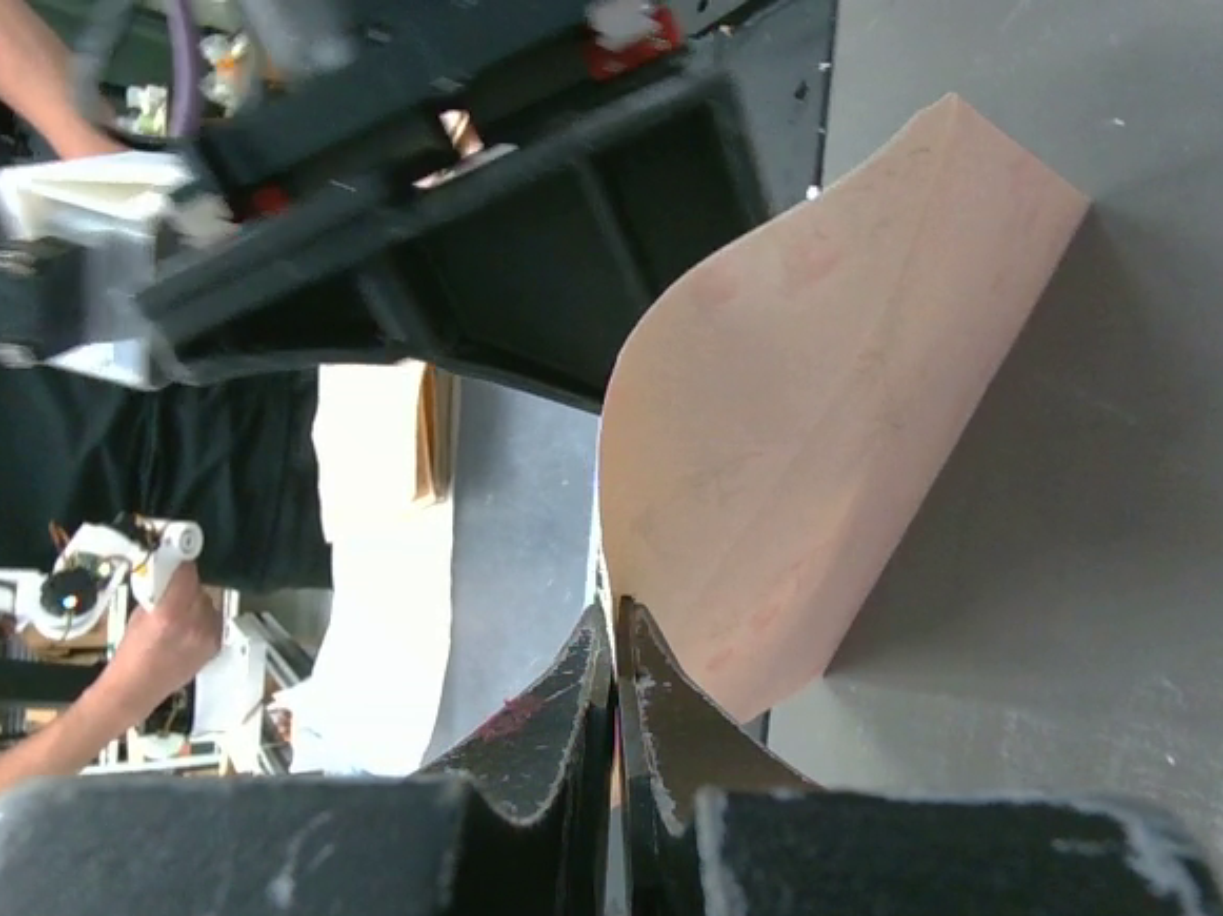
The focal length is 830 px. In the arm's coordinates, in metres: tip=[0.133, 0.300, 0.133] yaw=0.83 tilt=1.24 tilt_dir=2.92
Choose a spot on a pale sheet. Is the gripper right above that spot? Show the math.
Pale sheet: pixel (798, 388)
Where the gripper would land: (1003, 614)
Error right in the image ≈ 0.014 m, ignoring height (the point only appears left of the landing spot because of the viewpoint)
Error up in the image ≈ 0.045 m
Image right, in the arm's axes = (cos(yaw), sin(yaw)) = (cos(0.83), sin(0.83)) = (0.675, 0.738)
Image up, in the arm's axes = (-sin(yaw), cos(yaw)) = (-0.738, 0.675)
Move = error right × image right + error up × image up = 0.014 × (0.675, 0.738) + 0.045 × (-0.738, 0.675) = (-0.024, 0.041) m
Goal = tip + move = (0.133, 0.300) + (-0.024, 0.041) = (0.109, 0.341) m
Length of the move = √((-0.024)² + 0.041²) = 0.048 m
Lined up (within 0.02 m)? 0.048 ≥ 0.02, so no
